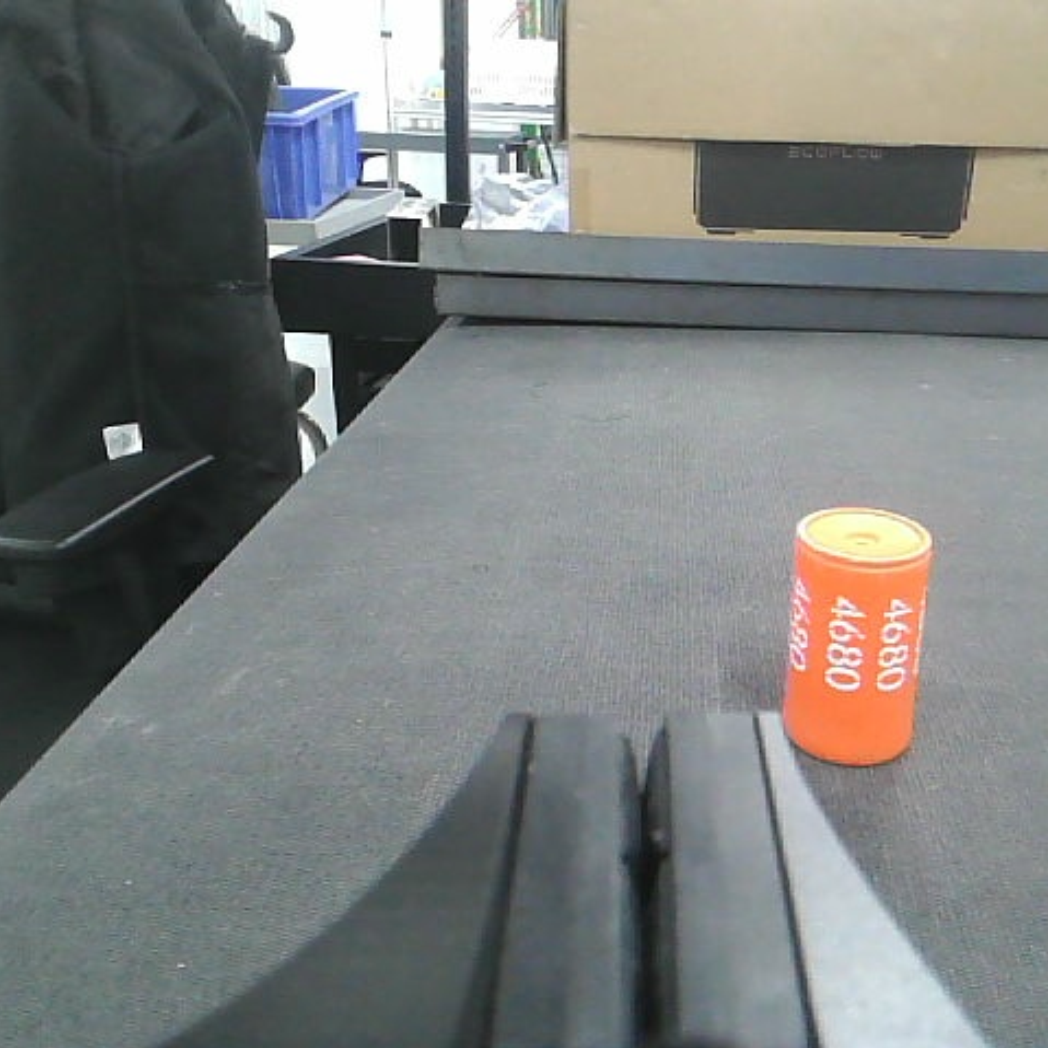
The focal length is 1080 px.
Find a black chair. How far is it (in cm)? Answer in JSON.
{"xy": [97, 504], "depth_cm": 81.3}
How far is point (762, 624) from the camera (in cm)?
46.3
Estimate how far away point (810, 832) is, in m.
0.09
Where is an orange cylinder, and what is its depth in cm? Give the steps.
Pixel: (856, 633)
Edges: (846, 764), (867, 508)
Span in pixels = √((867 − 846)² + (764 − 508)²) = 257 px
True span ≈ 8.8 cm
Depth = focal length × true span / span in pixels = 1080 × 8.8 / 257 = 37.0 cm
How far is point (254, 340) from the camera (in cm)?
102.8
